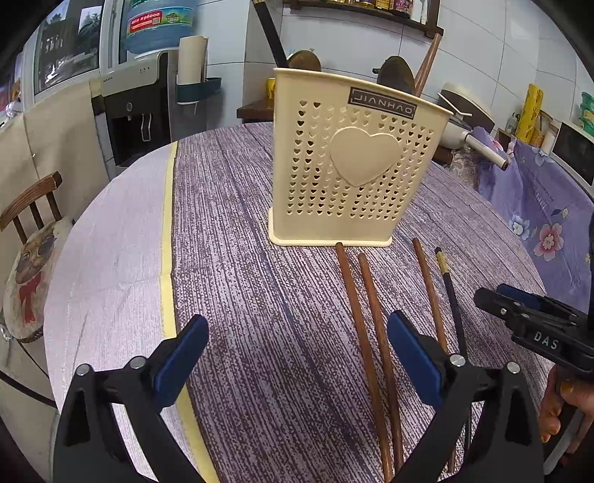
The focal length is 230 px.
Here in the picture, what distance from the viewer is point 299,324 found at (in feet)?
0.54

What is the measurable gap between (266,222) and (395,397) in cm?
20.3

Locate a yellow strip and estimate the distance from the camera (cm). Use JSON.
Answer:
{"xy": [167, 230], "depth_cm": 21.3}

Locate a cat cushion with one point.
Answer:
[29, 268]

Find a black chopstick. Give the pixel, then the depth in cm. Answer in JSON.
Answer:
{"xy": [455, 304], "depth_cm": 18.4}

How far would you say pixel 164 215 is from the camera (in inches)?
9.06

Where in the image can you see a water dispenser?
(141, 100)

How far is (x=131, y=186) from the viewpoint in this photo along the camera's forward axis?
0.27 metres

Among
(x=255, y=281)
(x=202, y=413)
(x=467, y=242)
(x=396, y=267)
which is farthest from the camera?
(x=467, y=242)

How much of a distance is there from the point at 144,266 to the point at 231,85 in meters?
0.81

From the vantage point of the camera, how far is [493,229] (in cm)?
30.6

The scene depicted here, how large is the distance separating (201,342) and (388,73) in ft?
0.80

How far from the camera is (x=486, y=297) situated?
0.14 metres

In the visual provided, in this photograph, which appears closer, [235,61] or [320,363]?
[320,363]

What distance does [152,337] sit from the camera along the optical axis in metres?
0.14

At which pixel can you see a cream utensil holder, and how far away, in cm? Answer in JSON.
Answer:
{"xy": [353, 167], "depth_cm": 16.2}

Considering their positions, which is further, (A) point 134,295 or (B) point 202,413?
(A) point 134,295

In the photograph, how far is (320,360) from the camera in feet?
0.47

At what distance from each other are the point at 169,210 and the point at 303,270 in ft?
0.57

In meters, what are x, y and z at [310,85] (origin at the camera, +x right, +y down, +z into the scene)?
(0.008, -0.102, 0.115)

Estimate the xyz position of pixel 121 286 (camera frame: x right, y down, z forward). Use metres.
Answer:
(-0.160, 0.033, 0.159)

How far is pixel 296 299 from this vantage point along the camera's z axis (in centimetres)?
17.9
